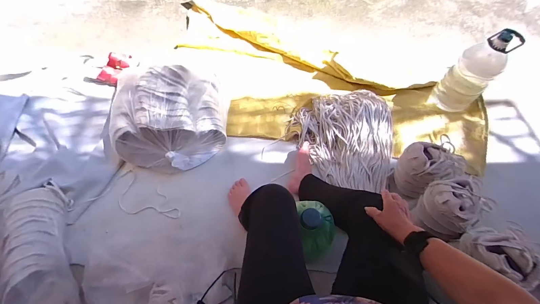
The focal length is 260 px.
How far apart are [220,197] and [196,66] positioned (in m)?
0.70

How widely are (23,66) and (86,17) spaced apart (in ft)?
1.59

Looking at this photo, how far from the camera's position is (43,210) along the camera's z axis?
0.86 m

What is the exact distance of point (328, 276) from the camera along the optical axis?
0.84 m

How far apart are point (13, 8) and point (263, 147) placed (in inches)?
74.51

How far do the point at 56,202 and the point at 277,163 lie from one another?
0.81 meters

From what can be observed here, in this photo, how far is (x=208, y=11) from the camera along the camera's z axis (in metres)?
1.51

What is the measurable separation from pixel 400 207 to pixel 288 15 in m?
1.35

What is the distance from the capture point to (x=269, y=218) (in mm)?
568

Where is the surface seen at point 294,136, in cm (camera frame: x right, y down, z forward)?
(10.6, -6.4, 108.4)

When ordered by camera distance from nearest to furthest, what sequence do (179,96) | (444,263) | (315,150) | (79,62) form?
1. (444,263)
2. (179,96)
3. (315,150)
4. (79,62)

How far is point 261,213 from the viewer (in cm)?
57.1

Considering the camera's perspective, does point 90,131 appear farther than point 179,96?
Yes

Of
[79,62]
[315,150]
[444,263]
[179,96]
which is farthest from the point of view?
[79,62]

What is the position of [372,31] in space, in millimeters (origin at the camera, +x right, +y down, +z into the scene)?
(614, -719, 1531)

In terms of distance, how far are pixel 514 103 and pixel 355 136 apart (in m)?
0.98

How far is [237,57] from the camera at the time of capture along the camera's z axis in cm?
134.2

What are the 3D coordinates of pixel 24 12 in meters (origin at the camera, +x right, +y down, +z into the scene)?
(-1.523, -0.866, 1.588)

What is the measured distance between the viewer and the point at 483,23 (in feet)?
5.26

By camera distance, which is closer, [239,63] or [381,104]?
[381,104]

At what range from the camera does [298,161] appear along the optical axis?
1012 millimetres

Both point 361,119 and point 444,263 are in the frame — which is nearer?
point 444,263

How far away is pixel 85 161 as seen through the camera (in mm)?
1016
